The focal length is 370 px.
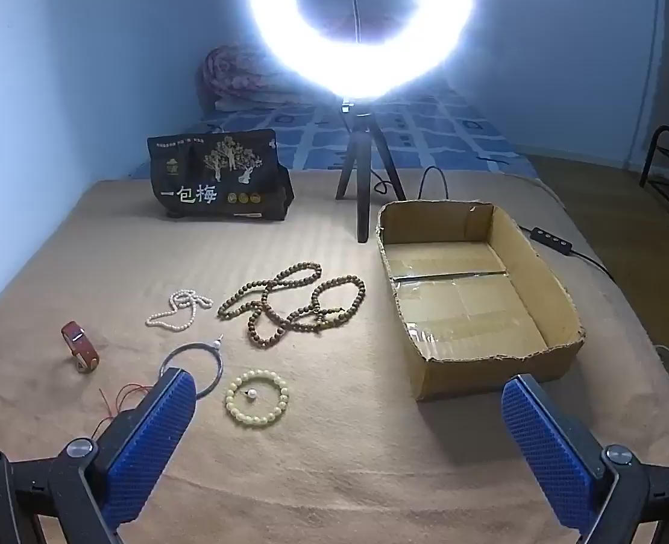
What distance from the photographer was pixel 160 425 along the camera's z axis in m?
0.085

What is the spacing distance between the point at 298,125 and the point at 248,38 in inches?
16.20

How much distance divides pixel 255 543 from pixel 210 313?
0.876 feet

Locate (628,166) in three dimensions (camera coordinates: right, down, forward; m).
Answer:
(1.764, -0.623, 1.639)

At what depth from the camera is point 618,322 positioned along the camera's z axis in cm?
37.2

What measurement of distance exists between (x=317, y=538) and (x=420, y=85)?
5.706ft

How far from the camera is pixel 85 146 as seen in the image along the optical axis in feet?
2.175

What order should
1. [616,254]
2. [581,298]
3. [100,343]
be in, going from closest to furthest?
1. [100,343]
2. [581,298]
3. [616,254]

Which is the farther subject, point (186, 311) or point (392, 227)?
point (392, 227)

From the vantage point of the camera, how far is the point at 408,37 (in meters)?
0.386

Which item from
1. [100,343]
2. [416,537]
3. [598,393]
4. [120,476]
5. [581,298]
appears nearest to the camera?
[120,476]

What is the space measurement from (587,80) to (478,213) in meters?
1.714

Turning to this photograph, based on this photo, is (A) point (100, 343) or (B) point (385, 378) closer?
(B) point (385, 378)

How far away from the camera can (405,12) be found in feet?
1.205

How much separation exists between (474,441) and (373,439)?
0.089 m

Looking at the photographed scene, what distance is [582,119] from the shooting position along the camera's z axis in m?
1.550

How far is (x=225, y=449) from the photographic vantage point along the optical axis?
0.946ft

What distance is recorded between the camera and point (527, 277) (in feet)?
1.315

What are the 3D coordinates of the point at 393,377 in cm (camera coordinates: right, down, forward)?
(5.7, 10.2, 34.4)

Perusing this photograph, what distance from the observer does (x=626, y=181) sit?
1502 millimetres

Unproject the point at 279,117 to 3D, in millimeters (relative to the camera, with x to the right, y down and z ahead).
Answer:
(-178, -489, 1097)

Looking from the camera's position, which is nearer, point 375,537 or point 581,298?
point 375,537

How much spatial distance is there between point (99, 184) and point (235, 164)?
42.4 centimetres
